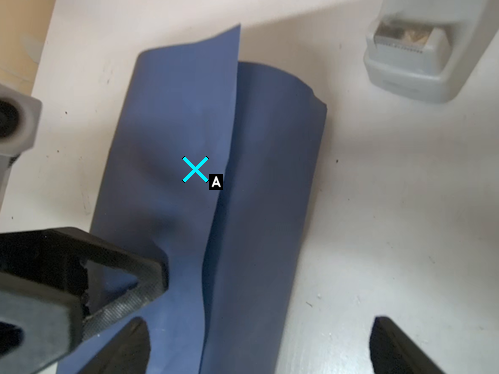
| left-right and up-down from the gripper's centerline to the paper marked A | left by 3 cm and up by 2 cm |
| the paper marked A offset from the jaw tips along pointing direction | 8 cm |
